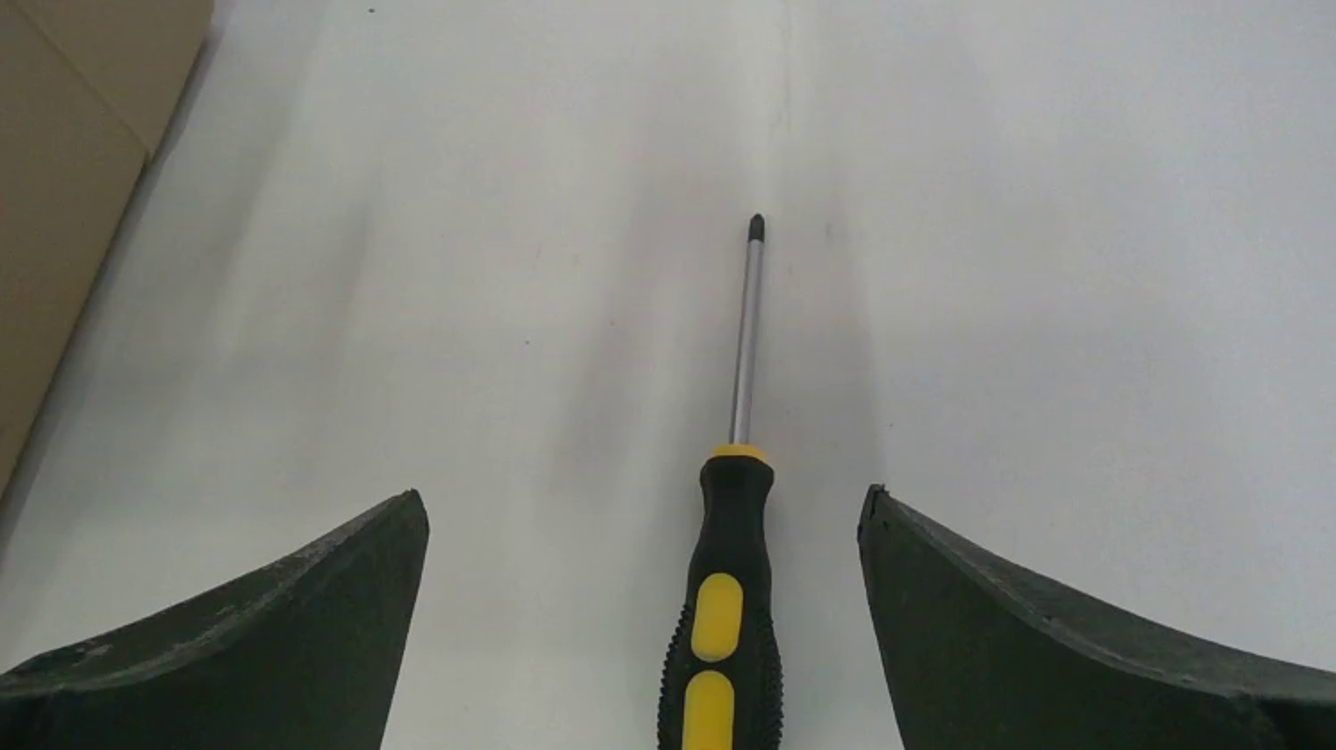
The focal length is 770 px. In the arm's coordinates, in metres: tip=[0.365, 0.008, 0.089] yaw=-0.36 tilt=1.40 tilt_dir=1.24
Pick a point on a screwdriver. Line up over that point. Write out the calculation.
Screwdriver: at (718, 697)
Where the gripper would land: (676, 602)
Error right in the image ≈ 0.011 m
Error up in the image ≈ -0.026 m
Image right, in the arm's axes = (cos(yaw), sin(yaw)) = (cos(-0.36), sin(-0.36)) = (0.936, -0.352)
Image up, in the arm's axes = (-sin(yaw), cos(yaw)) = (0.352, 0.936)
Move = error right * image right + error up * image up = 0.011 * (0.936, -0.352) + (-0.026) * (0.352, 0.936) = (0.001, -0.028) m
Target = tip + move = (0.365, 0.008) + (0.001, -0.028) = (0.366, -0.020) m
Length of the move = sqrt(0.001^2 + (-0.028)^2) = 0.028 m
Already lined up (within 0.02 m)? 0.028 >= 0.02, so no
